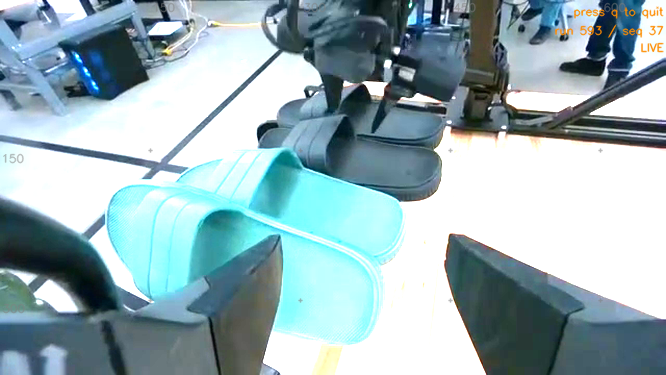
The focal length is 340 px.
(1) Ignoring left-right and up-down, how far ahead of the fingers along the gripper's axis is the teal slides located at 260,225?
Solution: Estimated 164 millimetres.
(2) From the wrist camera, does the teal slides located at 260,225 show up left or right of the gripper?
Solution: It's left for the teal slides located at 260,225.
